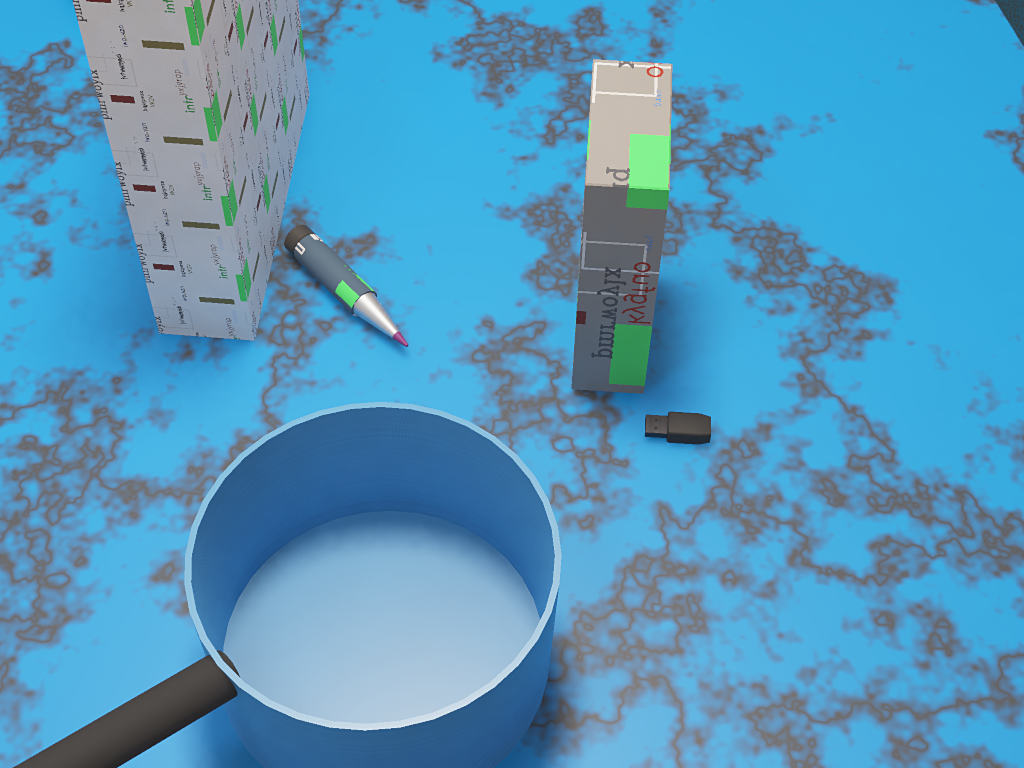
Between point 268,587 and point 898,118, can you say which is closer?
point 268,587

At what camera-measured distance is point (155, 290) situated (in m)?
0.918

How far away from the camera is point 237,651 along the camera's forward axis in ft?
2.724

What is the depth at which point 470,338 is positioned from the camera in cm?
95.1

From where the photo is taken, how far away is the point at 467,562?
2.826 ft

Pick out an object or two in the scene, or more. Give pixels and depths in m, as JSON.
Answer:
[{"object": "box", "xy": [622, 223], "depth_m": 0.816}, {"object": "pot", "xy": [359, 601], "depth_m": 0.847}]

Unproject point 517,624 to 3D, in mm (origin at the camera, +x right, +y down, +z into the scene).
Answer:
(3, 120, 841)

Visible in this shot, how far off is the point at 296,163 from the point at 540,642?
405 mm

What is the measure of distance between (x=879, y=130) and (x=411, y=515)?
40.2cm

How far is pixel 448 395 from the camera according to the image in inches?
36.53

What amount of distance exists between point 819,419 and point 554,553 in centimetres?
22.6

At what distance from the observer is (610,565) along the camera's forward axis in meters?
0.866

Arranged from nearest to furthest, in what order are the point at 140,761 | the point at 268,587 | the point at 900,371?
the point at 140,761 < the point at 268,587 < the point at 900,371

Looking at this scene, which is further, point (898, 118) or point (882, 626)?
point (898, 118)

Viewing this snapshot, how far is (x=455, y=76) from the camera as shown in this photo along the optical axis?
1.075m

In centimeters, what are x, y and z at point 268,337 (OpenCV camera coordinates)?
(-13.8, -2.6, 95.0)

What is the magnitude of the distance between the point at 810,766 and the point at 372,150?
0.463 meters

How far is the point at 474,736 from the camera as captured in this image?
75.1 centimetres
